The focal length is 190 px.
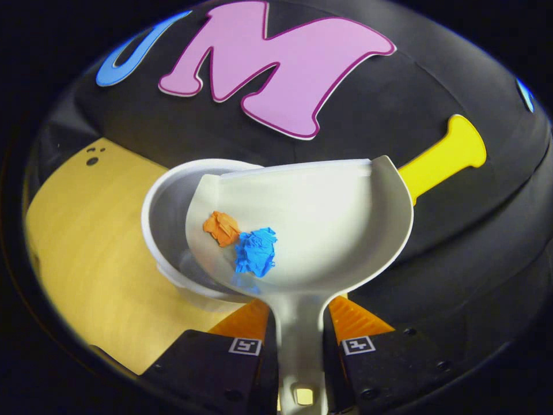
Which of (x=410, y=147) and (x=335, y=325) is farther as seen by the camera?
(x=410, y=147)

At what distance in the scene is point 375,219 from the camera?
0.148 meters

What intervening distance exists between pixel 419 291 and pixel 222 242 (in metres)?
0.522

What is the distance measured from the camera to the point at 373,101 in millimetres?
200

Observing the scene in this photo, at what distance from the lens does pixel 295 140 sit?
0.285 m

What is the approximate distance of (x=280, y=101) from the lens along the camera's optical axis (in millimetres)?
236

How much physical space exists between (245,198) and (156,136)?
1.024ft

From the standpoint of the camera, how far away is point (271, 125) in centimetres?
27.3

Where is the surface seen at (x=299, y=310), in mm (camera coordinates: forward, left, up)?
(105, -13, -79)

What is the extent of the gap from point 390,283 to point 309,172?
45.1 cm

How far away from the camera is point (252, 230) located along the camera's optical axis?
170 millimetres

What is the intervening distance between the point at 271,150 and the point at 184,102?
0.200 meters

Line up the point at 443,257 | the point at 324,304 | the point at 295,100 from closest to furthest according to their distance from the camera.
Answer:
the point at 324,304 → the point at 295,100 → the point at 443,257

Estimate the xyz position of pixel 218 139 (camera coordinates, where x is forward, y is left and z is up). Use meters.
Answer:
(0.304, 0.109, 0.140)

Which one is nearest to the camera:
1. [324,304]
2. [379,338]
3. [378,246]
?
[379,338]

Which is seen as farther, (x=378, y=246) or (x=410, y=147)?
(x=410, y=147)

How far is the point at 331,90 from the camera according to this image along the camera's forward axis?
0.205 meters

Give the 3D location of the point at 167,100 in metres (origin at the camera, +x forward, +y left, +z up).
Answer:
(0.242, 0.212, 0.226)

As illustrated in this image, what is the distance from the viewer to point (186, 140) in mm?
312

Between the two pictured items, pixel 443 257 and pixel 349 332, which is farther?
pixel 443 257

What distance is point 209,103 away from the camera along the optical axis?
0.249m

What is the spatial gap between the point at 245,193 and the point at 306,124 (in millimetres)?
170

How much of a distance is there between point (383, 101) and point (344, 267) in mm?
264
